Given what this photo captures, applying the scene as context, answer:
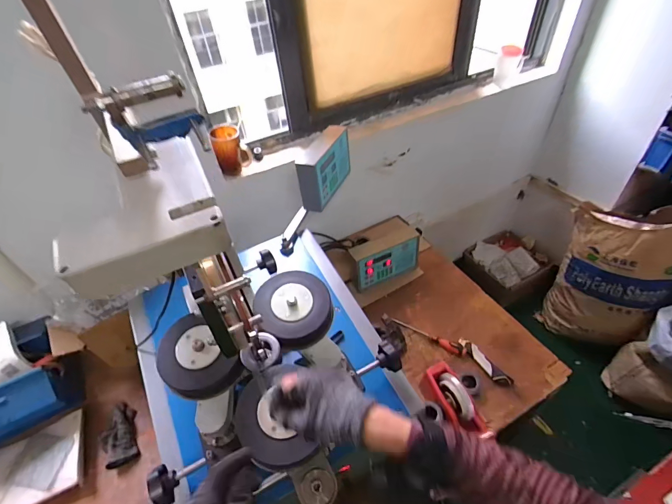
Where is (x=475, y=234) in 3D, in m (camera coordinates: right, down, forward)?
(0.704, -0.088, 1.777)

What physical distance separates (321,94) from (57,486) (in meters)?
1.170

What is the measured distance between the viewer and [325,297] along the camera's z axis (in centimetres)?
60.8

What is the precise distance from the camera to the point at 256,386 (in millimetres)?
505

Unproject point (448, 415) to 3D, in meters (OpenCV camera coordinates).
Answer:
(0.253, 0.367, 0.790)

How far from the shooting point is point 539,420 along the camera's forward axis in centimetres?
140.1

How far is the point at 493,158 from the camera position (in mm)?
1751

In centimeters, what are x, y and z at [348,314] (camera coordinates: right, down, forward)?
(3.1, 14.9, 83.8)

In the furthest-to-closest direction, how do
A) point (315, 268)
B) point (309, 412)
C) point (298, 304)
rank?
1. point (315, 268)
2. point (298, 304)
3. point (309, 412)

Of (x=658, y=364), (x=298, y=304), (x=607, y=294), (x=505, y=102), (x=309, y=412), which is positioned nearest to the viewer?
(x=309, y=412)

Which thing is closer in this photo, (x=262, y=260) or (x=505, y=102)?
(x=262, y=260)

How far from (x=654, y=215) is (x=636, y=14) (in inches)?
26.85

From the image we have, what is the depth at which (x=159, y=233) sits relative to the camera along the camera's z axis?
25.1cm

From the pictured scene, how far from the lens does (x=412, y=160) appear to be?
1248 mm

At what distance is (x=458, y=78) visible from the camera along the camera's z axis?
1.208 m

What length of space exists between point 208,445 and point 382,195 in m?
0.963

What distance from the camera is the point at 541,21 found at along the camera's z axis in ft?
4.187

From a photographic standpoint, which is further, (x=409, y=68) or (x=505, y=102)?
(x=505, y=102)

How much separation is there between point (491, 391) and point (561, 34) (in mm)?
1258

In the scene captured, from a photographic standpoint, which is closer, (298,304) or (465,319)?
(298,304)

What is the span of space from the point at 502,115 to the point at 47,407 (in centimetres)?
192.8

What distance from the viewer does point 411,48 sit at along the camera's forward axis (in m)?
1.072

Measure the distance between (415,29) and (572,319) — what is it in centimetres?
129.4
